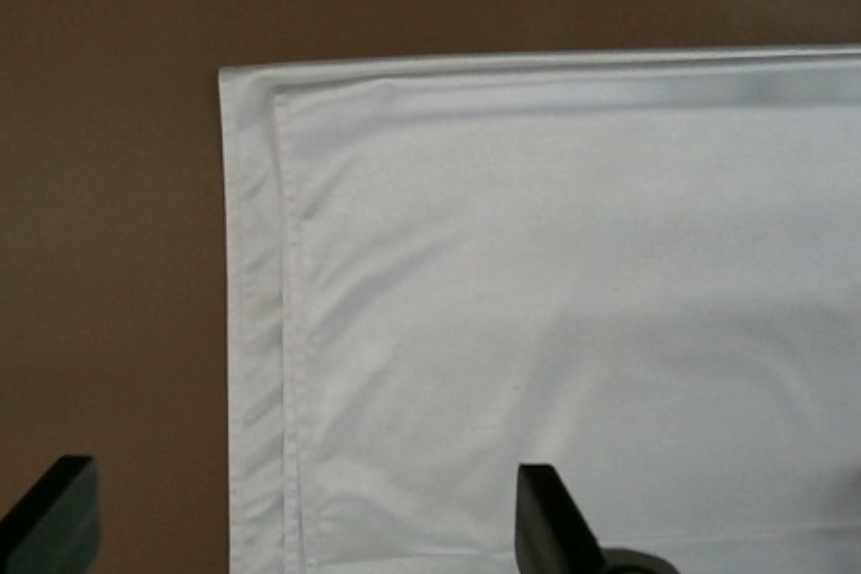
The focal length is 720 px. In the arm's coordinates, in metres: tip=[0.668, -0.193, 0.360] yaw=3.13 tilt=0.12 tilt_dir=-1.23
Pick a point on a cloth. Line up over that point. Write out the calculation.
Cloth: pixel (644, 273)
Spot straight below the gripper: (361, 321)
Offset right in the picture ≈ 0.206 m
Offset up in the picture ≈ 0.031 m
Picture right, in the arm's axes = (cos(yaw), sin(yaw)) = (cos(3.13), sin(3.13)) = (-1.000, 0.012)
Picture up, in the arm's axes = (-sin(yaw), cos(yaw)) = (-0.012, -1.000)
Move = offset right × picture right + offset up × picture up = 0.206 × (-1.000, 0.012) + 0.031 × (-0.012, -1.000) = (-0.206, -0.029) m
Goal = tip + move = (0.668, -0.193) + (-0.206, -0.029) = (0.462, -0.222) m
Distance to move = √((-0.206)² + (-0.029)²) = 0.208 m
Lined up already (within 0.02 m)? 0.208 ≥ 0.02, so no
